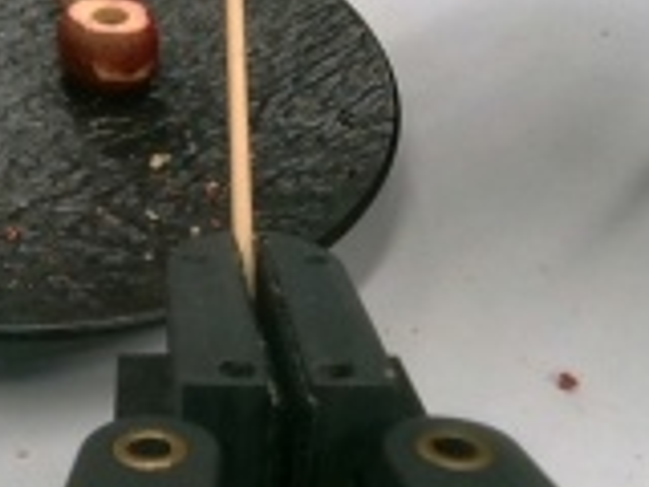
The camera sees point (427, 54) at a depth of 32.2 centimetres.
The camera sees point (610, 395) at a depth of 22.2 centimetres.
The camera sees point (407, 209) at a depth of 25.7 centimetres.
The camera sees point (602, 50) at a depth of 34.7 centimetres.
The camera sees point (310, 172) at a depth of 23.2 centimetres.
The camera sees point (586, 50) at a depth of 34.5 centimetres.
